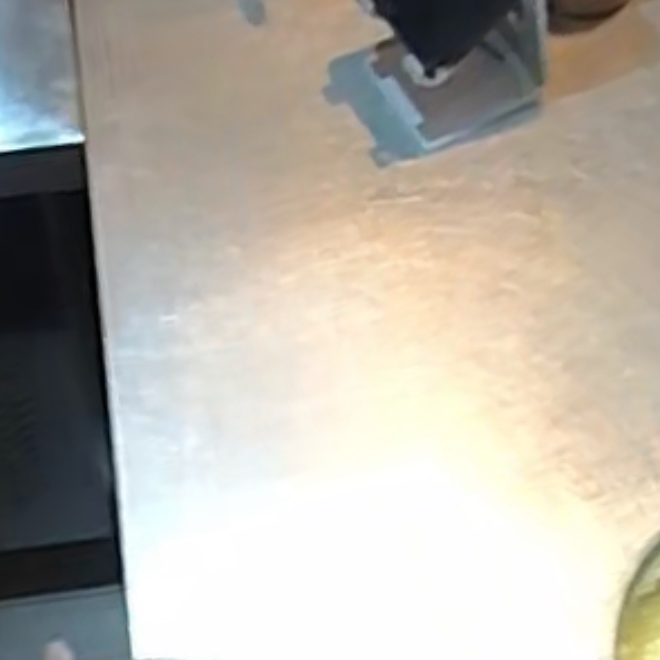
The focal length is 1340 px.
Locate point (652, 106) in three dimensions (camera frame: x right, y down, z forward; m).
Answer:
(0.171, -0.120, 0.735)

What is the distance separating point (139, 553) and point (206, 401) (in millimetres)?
76

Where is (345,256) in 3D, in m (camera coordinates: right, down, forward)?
(0.007, -0.037, 0.672)

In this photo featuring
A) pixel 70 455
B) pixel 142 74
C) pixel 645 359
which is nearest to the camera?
pixel 645 359

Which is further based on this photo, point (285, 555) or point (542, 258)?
point (542, 258)

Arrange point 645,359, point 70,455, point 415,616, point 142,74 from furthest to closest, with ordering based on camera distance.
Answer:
point 70,455, point 142,74, point 645,359, point 415,616

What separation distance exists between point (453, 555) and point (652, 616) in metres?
0.09

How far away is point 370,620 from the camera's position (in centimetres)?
60.4

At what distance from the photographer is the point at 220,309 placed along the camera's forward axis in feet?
2.14

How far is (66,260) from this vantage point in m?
0.80

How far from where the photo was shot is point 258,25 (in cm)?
74.5

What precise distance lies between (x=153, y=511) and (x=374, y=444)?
0.352ft

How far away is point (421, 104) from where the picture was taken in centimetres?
70.9

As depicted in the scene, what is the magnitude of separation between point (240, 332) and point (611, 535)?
19.3 cm

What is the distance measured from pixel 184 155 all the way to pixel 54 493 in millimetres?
433

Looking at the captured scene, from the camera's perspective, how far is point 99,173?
0.71 m

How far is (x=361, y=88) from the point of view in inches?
28.63

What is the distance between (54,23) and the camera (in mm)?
741

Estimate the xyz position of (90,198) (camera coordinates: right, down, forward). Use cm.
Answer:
(-12.8, -7.1, 70.8)

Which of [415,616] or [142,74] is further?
[142,74]

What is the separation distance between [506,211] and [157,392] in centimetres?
20.4

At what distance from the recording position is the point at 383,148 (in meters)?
0.71
